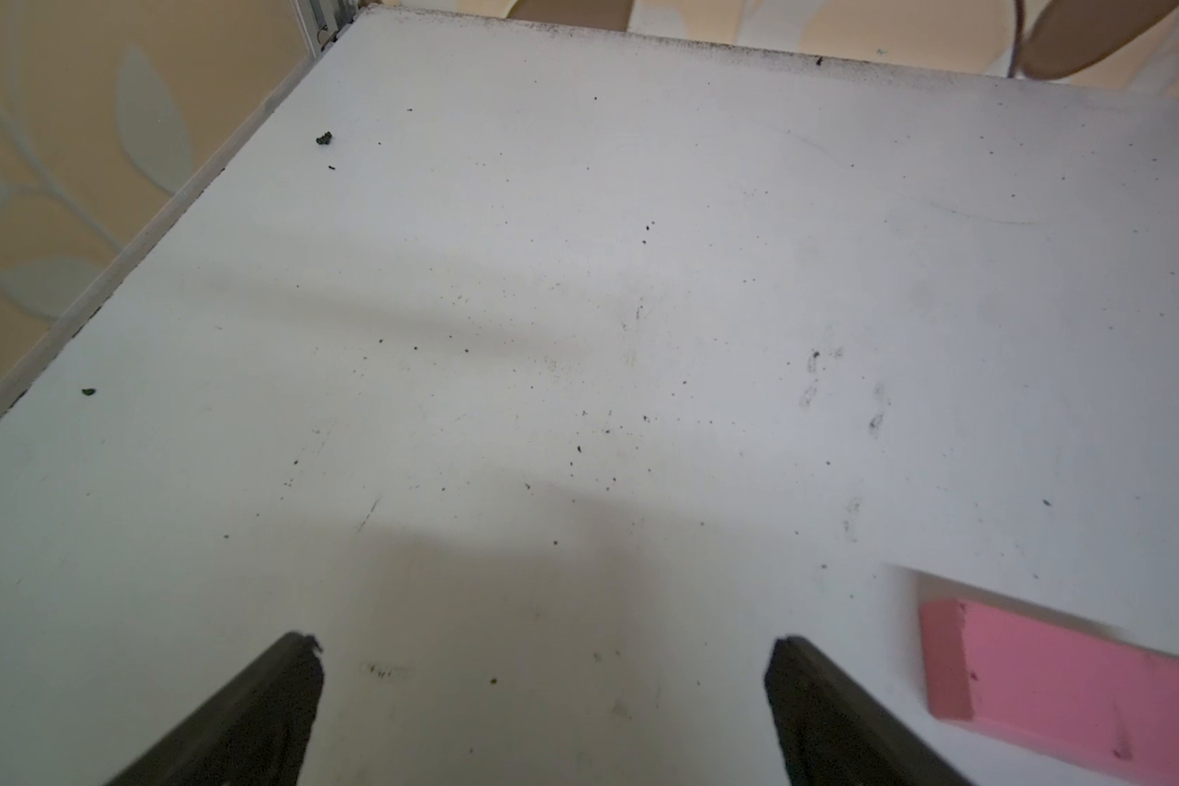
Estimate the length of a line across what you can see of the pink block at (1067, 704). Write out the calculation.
Actual span ≈ 3.2 cm
Edges: (1051, 756), (1091, 635)
Span in pixels = √((1091 − 1051)² + (756 − 635)²) = 127 px
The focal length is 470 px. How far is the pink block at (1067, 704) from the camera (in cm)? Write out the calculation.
Depth = focal length × actual span / span in pixels = 470 × 3.2 / 127 = 11.8 cm
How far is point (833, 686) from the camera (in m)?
0.077
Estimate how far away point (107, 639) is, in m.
0.134
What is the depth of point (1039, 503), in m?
0.157
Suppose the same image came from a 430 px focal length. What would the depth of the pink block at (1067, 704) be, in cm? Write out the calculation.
Depth = focal length × actual span / span in pixels = 430 × 3.2 / 127 = 10.8 cm
